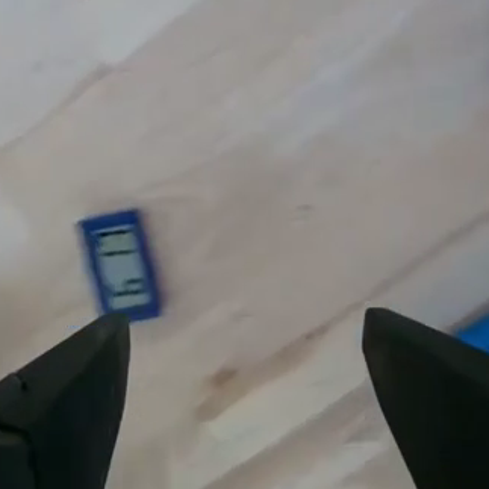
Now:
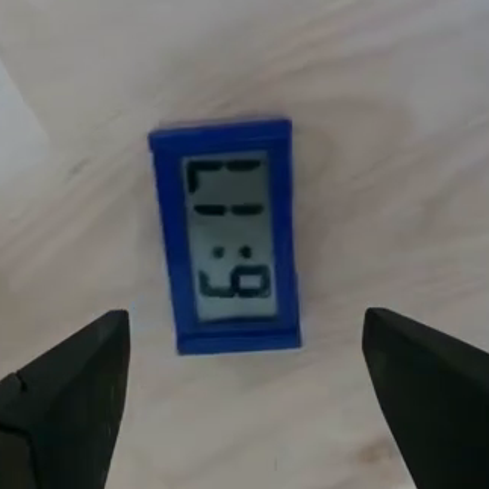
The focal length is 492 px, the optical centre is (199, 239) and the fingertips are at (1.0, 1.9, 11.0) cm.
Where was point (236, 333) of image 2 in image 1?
[130, 313]
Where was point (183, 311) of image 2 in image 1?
[105, 306]
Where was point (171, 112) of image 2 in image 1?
[86, 212]
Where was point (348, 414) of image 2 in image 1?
[199, 355]
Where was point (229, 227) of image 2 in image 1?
[119, 261]
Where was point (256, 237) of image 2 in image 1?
[133, 264]
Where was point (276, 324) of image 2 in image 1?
[148, 307]
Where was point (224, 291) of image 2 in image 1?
[122, 293]
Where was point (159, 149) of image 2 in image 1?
[80, 228]
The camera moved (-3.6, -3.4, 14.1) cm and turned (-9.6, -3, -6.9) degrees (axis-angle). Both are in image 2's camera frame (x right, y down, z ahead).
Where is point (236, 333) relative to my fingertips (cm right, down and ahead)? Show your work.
Same point in image 1: (130, 313)
Lens distortion: small
Without the rotation = (130, 313) rotated by (9.6, 3, 6.9) degrees = (153, 223)
Shift in y = 223 - 333 = -110 px
Pixels from centre = 223 - 239 = -16 px
Depth = (focal length · move down - pixels from centre · move ahead) / shift = (492 · (-3.4) - (-16) · 14.1) / (-110) = (-1672.8 - (-225.6)) / (-110) = -1447.2 / (-110) = 13.2 cm
Right of the camera = (x - centre x) · depth / focal length = (236 - 199) · 13.2 / 492 = 1.0 cm
Down from the camera = (y - centre y) · depth / focal length = (333 - 239) · 13.2 / 492 = 2.5 cm
From the fingertips = (right, down, depth) - fingertips = (1.0, 2.5, 13.2) - (1.0, 1.9, 11.0) = (0.0, 0.6, 2.2) cm
If I closed now, would that point be between the fingertips? no
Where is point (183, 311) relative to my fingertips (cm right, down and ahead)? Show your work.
Same point in image 1: (105, 306)
Lens distortion: small
Without the rotation = (105, 306) rotated by (9.6, 3, 6.9) degrees = (130, 213)
Shift in y = 213 - 311 = -98 px
Pixels from centre = 213 - 239 = -26 px
Depth = (focal length · move down - pixels from centre · move ahead) / shift = (492 · (-3.4) - (-26) · 14.1) / (-98) = (-1672.8 - (-366.6)) / (-98) = -1306.2 / (-98) = 13.3 cm
Right of the camera = (x - centre x) · depth / focal length = (183 - 199) · 13.3 / 492 = -0.4 cm
Down from the camera = (y - centre y) · depth / focal length = (311 - 239) · 13.3 / 492 = 1.9 cm
From the fingertips = (right, down, depth) - fingertips = (-0.4, 1.9, 13.3) - (1.0, 1.9, 11.0) = (-1.4, 0.0, 2.3) cm
If I closed now, would that point be between the fingertips? no
